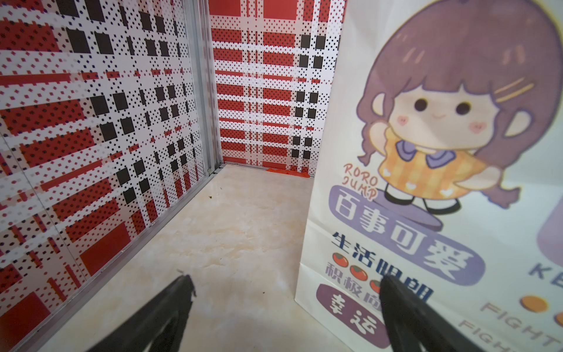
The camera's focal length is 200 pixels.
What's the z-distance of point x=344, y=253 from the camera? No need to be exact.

16 centimeters.

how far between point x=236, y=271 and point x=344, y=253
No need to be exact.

About 16 centimeters.

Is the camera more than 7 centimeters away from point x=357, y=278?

Yep.

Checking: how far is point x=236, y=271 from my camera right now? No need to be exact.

26 centimeters.

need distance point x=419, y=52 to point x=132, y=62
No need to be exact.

Roughly 38 centimeters in a straight line.

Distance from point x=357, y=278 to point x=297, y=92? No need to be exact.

The distance is about 39 centimeters.

